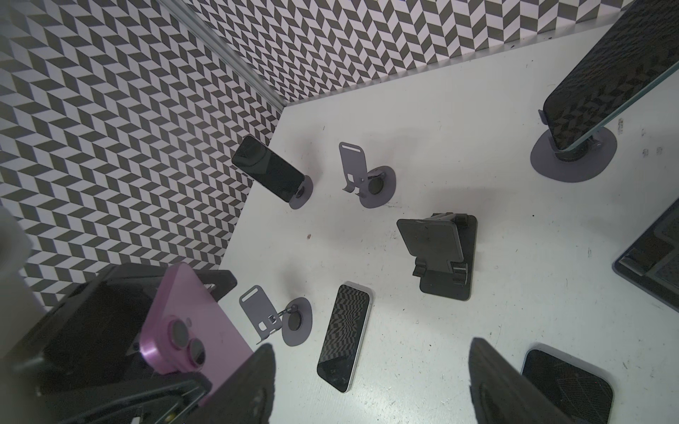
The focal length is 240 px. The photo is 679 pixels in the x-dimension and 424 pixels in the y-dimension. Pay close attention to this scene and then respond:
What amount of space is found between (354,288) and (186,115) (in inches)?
25.22

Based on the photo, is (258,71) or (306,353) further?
(258,71)

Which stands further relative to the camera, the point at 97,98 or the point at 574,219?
the point at 97,98

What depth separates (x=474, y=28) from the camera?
424mm

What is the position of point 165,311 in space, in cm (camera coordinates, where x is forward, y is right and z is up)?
(12.9, -11.0, -4.5)

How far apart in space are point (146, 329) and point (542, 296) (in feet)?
1.181

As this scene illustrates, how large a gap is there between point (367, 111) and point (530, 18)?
0.319m

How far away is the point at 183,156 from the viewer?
0.640 meters

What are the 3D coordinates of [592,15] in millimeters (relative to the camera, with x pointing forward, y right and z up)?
(358, 346, 301)

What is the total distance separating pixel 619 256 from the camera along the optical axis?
0.828ft

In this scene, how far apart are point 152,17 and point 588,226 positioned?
92.5cm

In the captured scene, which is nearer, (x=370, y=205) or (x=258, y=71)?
(x=370, y=205)

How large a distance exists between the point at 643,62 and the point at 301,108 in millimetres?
712

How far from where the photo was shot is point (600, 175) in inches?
11.27

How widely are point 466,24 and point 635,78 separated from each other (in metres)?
0.319

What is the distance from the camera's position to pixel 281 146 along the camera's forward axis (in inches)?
28.44

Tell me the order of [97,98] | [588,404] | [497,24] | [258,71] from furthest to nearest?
[258,71] → [97,98] → [497,24] → [588,404]

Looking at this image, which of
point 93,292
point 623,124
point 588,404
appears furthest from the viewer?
point 623,124

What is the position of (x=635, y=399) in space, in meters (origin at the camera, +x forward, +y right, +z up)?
(0.217, 0.253, -0.153)

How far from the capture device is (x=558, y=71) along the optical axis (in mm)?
350

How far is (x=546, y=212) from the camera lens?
0.998 feet

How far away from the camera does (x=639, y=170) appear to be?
269mm

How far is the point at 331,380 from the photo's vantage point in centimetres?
37.6
